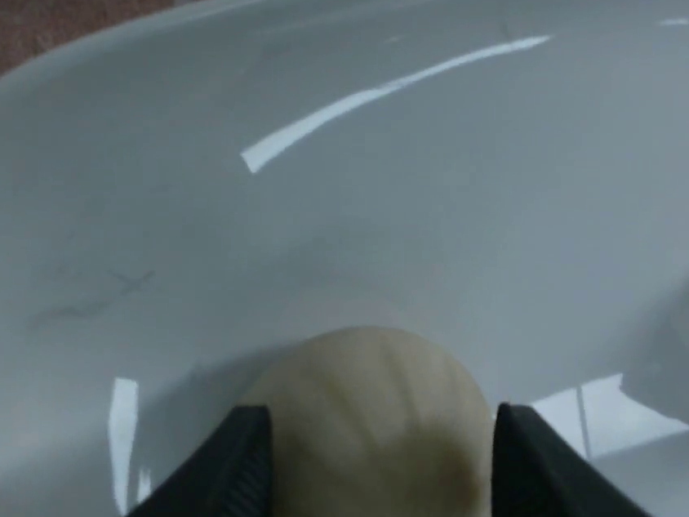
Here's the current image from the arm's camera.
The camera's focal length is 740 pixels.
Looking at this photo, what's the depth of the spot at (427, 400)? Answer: 121 mm
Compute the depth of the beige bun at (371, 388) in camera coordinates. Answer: 119 mm
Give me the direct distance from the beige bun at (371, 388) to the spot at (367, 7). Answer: 61 mm
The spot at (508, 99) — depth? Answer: 139 mm
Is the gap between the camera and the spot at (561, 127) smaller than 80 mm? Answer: no
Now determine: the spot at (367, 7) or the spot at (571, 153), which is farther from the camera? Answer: the spot at (571, 153)
